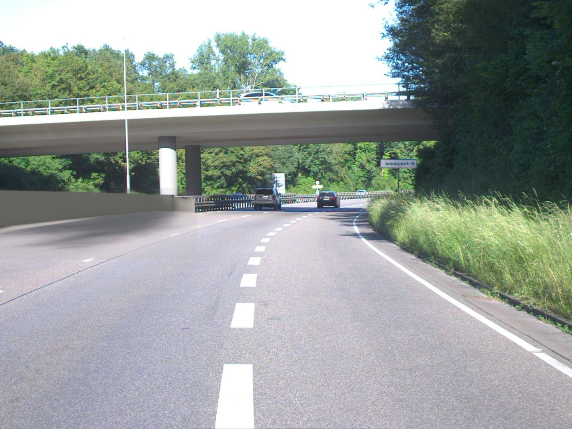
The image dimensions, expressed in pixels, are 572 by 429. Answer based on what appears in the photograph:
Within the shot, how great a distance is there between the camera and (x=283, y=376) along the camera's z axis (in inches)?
399

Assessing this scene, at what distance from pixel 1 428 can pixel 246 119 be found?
71501mm

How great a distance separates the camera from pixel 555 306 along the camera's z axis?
15.3 meters

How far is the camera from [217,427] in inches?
314

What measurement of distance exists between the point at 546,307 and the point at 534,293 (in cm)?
120

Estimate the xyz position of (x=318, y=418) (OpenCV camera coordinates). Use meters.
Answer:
(0.22, 1.37, 8.31)

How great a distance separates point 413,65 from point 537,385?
188 ft

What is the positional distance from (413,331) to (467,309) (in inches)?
107

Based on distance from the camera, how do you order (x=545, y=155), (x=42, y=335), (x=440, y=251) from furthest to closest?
(x=545, y=155)
(x=440, y=251)
(x=42, y=335)

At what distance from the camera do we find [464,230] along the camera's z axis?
81.9ft

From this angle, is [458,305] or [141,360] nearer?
[141,360]

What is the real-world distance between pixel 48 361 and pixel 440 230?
17.3m

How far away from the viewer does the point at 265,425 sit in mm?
7999

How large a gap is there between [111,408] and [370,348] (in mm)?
3987

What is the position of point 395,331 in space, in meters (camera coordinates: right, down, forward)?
(1.20, 1.27, 13.36)

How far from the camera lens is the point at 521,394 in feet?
30.5

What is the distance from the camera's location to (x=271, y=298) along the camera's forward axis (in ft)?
56.6

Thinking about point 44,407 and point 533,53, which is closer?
point 44,407

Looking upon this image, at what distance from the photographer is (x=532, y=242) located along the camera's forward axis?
1721cm

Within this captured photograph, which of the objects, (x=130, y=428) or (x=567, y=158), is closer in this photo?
(x=130, y=428)

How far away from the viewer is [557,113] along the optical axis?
3058 centimetres

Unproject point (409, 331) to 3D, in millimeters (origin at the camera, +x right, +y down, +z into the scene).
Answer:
(1346, 1265, 13359)

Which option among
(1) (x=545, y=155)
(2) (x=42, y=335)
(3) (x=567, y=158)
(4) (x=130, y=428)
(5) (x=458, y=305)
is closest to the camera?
(4) (x=130, y=428)
